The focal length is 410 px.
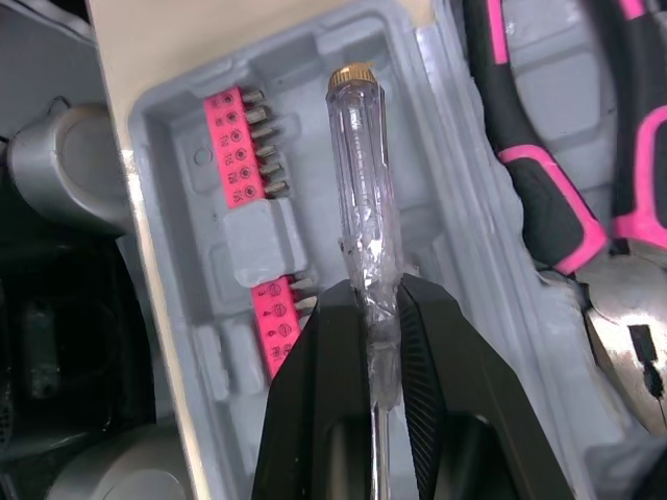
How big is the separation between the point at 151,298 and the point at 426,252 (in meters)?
0.128

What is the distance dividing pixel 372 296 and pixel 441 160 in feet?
0.236

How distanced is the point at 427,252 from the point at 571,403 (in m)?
0.068

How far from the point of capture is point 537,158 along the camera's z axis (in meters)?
0.133

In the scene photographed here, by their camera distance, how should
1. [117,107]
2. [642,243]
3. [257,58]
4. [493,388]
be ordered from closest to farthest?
[493,388]
[642,243]
[257,58]
[117,107]

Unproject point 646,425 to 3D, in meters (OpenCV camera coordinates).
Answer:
(0.098, 0.054, 0.129)

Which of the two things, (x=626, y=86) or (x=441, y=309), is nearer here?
(x=441, y=309)

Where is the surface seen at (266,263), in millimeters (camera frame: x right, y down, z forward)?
(-26, 4, 155)

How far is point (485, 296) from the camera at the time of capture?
0.450 feet

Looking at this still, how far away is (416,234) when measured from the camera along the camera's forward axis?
146mm

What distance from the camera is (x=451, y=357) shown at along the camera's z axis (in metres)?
0.066

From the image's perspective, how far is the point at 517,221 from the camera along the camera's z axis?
0.137m

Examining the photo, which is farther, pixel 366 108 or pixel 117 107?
pixel 117 107

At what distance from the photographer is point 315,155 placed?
0.160 meters

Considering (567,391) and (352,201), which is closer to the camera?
(352,201)

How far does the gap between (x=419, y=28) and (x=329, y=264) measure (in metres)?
0.090

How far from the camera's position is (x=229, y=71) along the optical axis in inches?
6.29

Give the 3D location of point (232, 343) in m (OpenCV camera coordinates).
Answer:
(-0.041, 0.036, 0.164)

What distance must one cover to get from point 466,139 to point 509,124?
1.5 cm

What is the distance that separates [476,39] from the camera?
14.0 cm

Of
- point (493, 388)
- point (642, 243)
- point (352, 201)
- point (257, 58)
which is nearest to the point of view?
point (493, 388)

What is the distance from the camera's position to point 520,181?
13.6cm

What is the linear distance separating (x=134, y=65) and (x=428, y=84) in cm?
14.3
